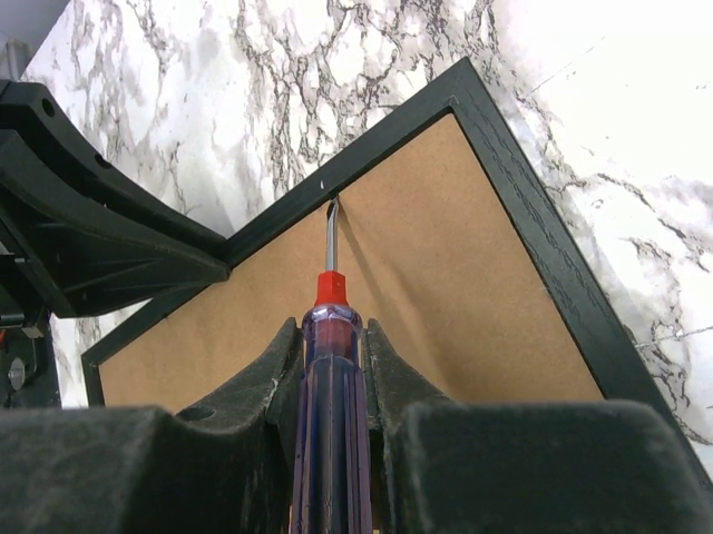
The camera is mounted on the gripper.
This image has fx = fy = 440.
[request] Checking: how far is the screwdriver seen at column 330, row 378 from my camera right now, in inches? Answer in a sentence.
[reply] From the lens, the screwdriver seen at column 330, row 378 is about 4.4 in away.
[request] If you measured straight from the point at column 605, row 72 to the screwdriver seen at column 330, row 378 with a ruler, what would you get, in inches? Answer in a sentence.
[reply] The vector from the point at column 605, row 72 to the screwdriver seen at column 330, row 378 has a length of 6.1 in.
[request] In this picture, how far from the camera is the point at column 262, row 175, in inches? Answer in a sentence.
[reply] The camera sees the point at column 262, row 175 at a depth of 10.3 in.
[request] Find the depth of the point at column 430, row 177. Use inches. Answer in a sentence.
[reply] The picture puts the point at column 430, row 177 at a depth of 7.4 in.
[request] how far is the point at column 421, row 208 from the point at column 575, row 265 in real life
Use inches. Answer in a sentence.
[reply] The Euclidean distance from the point at column 575, row 265 to the point at column 421, row 208 measures 2.6 in.
